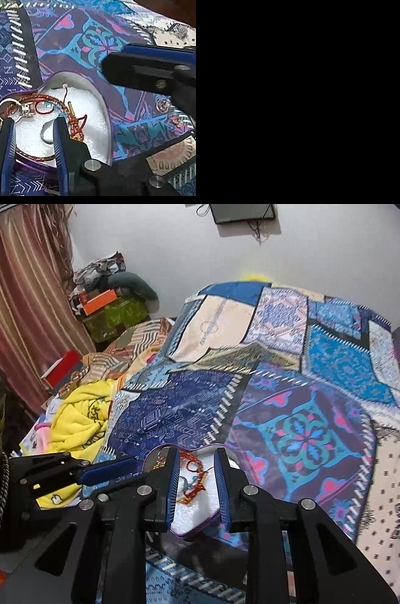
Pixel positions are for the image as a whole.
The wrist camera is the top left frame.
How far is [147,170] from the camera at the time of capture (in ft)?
0.692

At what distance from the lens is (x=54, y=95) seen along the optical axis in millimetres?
185

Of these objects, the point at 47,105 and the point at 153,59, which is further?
the point at 47,105

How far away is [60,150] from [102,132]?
0.084 metres

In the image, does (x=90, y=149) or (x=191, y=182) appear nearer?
(x=90, y=149)

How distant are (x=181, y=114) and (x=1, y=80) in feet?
0.780

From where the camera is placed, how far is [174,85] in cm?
9.3

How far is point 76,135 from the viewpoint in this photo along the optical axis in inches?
6.69

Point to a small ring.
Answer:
[162, 105]

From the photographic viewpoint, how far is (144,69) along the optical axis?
10.9cm

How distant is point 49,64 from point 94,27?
9.6 centimetres

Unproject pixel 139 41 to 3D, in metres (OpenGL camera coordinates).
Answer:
(0.066, 0.082, -0.315)

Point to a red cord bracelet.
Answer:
(71, 116)

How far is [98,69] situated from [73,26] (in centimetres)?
6.7

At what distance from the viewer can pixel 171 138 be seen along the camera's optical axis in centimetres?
25.2

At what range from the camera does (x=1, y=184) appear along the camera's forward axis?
70 millimetres

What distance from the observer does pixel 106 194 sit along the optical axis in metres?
0.070

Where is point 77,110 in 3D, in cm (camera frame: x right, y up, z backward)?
(-1.7, -1.1, -18.4)

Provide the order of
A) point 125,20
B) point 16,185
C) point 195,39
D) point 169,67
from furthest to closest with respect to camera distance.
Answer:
point 195,39
point 125,20
point 16,185
point 169,67

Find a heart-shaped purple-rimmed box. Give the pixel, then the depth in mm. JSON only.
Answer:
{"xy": [99, 121], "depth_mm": 181}
